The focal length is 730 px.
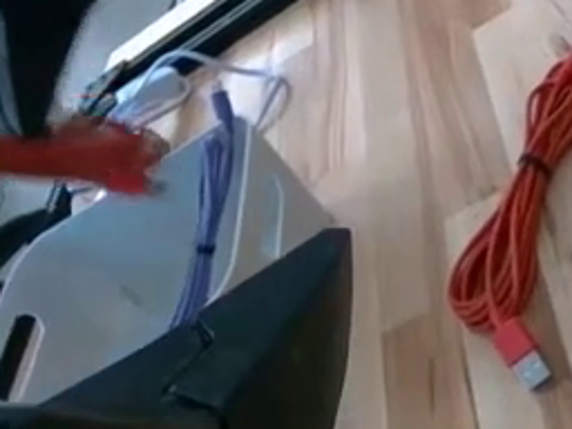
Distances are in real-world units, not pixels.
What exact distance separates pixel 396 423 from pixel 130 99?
0.447 m

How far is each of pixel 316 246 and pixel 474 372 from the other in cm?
23.1

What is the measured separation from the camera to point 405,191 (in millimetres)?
411

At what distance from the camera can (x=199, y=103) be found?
2.218 feet

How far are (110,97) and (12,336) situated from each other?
0.362 meters

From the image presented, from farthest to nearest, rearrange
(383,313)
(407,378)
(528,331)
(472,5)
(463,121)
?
(472,5), (463,121), (383,313), (407,378), (528,331)

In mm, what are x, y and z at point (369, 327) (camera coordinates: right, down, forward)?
(43, 56, 368)

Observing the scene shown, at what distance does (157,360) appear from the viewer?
0.072 metres

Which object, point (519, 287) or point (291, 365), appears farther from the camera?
point (519, 287)

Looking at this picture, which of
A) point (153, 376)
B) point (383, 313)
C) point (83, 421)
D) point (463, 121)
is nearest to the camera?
point (83, 421)

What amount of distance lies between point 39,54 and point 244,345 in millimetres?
313

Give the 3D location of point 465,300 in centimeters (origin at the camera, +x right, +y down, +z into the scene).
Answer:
(8.1, 3.9, 31.9)

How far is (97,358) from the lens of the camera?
505 millimetres

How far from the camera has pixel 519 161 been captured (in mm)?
338

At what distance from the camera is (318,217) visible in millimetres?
428

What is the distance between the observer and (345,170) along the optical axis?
18.21 inches

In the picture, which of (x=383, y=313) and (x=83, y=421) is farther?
(x=383, y=313)

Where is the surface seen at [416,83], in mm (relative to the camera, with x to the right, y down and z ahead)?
(86, -86, 465)

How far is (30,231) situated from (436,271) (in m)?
0.441

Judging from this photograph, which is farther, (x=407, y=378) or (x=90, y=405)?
(x=407, y=378)

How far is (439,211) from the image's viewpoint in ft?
1.253

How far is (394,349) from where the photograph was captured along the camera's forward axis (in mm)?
349

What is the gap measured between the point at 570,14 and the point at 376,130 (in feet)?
0.468
